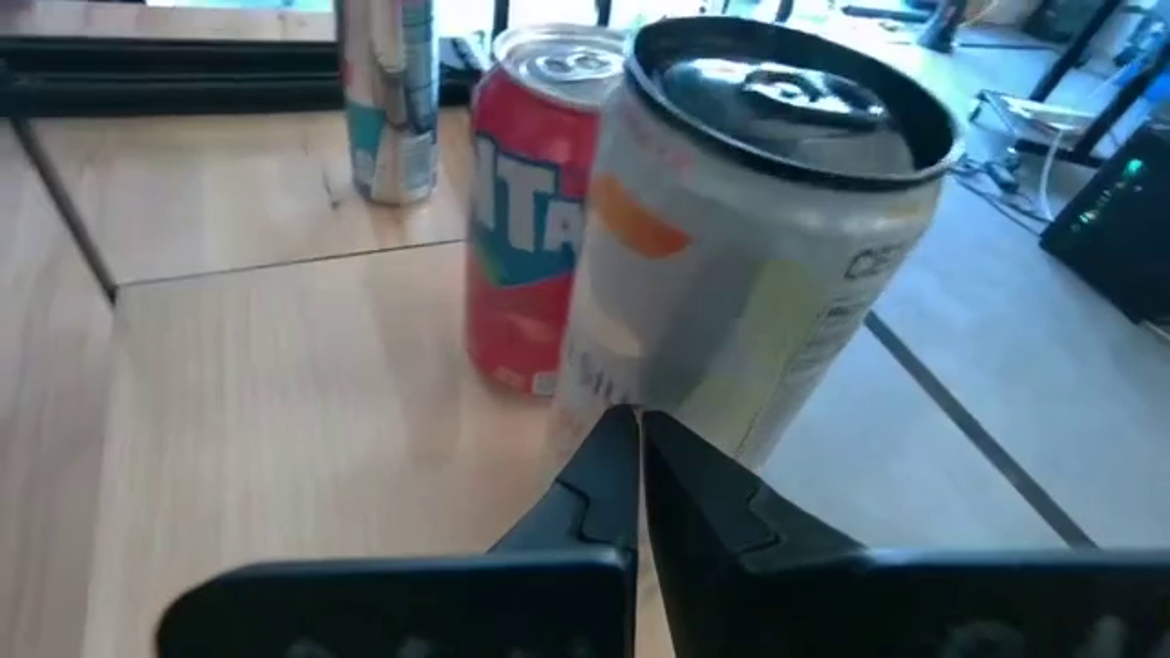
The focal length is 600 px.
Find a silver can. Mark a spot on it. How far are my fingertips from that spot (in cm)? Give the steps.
Where the fingertips would meet: pixel (653, 433), depth ≈ 10.9 cm
Silver can: pixel (752, 275), depth ≈ 9.2 cm
Forward = object depth - fingertip depth = 9.2 - 10.9 = -1.7 cm
Right of the fingertips ≈ 1.4 cm
Down from the fingertips ≈ -2.7 cm
Total distance = √(forward² + right² + down²) = √((-1.7)² + 1.4² + (-2.7)²) = 3.5 cm
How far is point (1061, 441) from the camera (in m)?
1.60
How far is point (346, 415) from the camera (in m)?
0.22
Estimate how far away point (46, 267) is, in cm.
29.6
